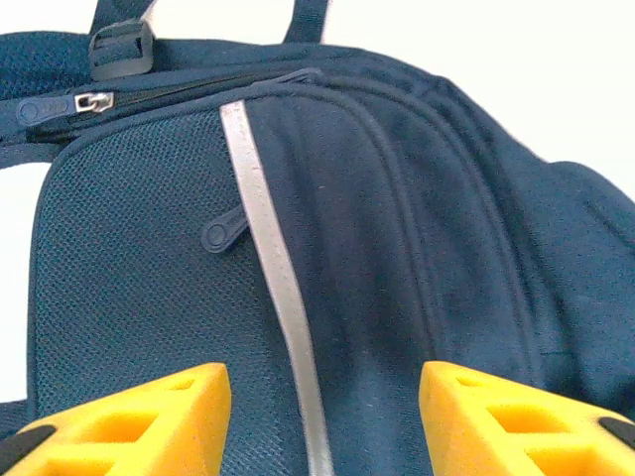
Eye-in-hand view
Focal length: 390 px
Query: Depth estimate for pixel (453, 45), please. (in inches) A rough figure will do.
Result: 8 inches
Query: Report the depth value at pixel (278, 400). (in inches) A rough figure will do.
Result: 5 inches
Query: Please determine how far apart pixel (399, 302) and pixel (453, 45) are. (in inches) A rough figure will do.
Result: 6 inches
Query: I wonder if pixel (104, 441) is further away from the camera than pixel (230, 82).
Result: no
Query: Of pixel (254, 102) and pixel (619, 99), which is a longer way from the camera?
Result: pixel (619, 99)
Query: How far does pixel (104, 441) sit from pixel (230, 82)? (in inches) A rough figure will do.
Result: 6 inches
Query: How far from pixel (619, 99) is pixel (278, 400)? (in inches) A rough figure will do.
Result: 8 inches
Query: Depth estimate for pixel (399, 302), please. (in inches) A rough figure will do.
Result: 5 inches
